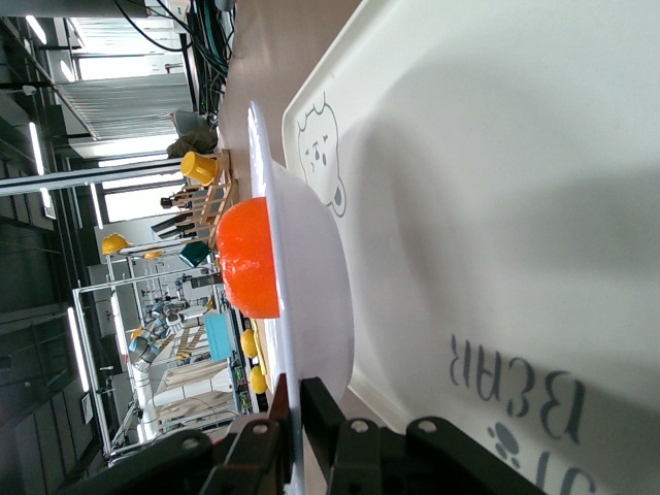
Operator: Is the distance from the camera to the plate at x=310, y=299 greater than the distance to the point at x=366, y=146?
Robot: No.
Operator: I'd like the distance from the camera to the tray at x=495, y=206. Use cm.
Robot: That's 16.5 cm.
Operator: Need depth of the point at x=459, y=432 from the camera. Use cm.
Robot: Its depth is about 11.0 cm.
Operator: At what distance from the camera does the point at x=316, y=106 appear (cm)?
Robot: 34.5 cm, roughly.
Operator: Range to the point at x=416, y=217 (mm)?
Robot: Roughly 226 mm from the viewpoint.
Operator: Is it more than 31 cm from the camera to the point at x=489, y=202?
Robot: No.
